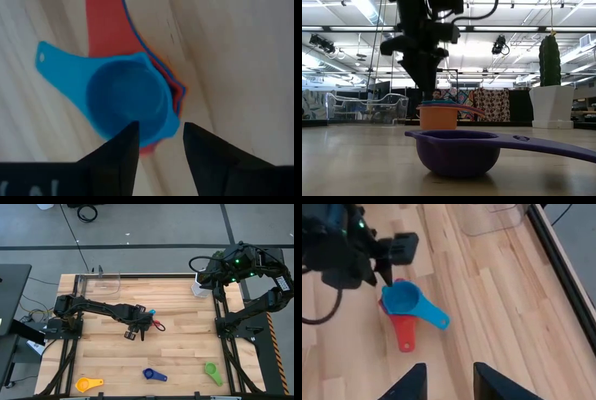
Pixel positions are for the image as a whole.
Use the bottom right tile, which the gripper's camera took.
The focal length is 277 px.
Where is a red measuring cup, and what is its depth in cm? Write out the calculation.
Pixel: (404, 329)
Edges: (393, 326), (415, 316)
Span in the image = √((415 − 393)² + (326 − 316)²) = 24 px
True span ≈ 4.4 cm
Distance = focal length × true span ÷ span in the image = 277 × 4.4 ÷ 24 = 50.8 cm
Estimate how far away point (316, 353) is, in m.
0.563
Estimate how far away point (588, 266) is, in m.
1.551
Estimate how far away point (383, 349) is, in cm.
55.7
